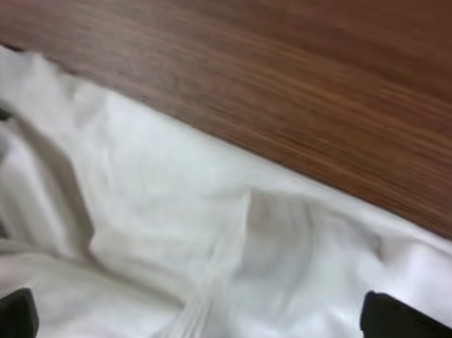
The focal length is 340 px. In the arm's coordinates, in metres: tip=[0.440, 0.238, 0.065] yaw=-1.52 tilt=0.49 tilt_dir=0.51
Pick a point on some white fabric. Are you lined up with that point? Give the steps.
White fabric: at (190, 236)
Going straight down, the gripper lands at: (240, 255)
Error right in the picture ≈ -0.026 m
Error up in the picture ≈ 0.008 m
Picture right, in the arm's axes = (cos(yaw), sin(yaw)) = (cos(-1.52), sin(-1.52)) = (0.051, -0.999)
Picture up, in the arm's axes = (-sin(yaw), cos(yaw)) = (0.999, 0.051)
Move = error right * picture right + error up * picture up = -0.026 * (0.051, -0.999) + 0.008 * (0.999, 0.051) = (0.007, 0.026) m
Target = tip + move = (0.440, 0.238) + (0.007, 0.026) = (0.447, 0.264) m
Length of the move = sqrt(0.007^2 + 0.026^2) = 0.027 m
Lined up (within 0.02 m)? 0.027 >= 0.02, so no
